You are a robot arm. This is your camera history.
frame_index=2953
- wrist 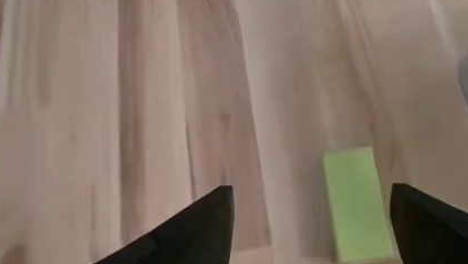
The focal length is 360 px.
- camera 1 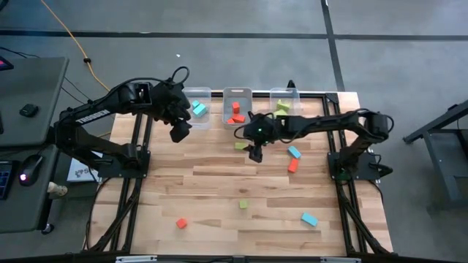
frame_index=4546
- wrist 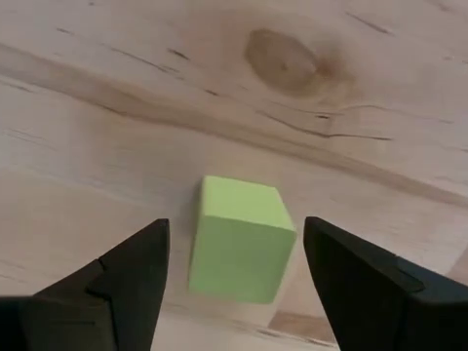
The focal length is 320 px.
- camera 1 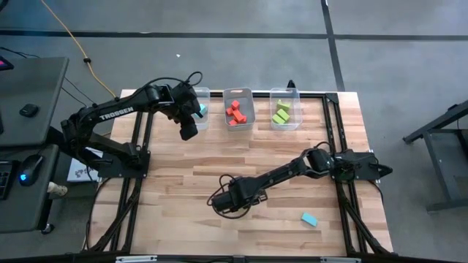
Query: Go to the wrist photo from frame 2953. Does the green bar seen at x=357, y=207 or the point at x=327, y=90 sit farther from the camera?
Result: point at x=327, y=90
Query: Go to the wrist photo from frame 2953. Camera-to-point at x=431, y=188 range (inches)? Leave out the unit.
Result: 8.0
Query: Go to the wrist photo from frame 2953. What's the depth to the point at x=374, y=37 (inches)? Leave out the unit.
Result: 9.6
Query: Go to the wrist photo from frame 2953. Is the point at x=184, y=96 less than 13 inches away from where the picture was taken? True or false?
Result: true
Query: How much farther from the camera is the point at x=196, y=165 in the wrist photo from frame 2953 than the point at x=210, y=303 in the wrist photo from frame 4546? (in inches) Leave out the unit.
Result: 3.5
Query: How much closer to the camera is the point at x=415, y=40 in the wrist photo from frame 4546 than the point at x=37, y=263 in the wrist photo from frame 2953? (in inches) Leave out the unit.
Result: 4.8
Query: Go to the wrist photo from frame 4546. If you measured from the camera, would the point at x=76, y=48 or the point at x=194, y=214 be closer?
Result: point at x=76, y=48
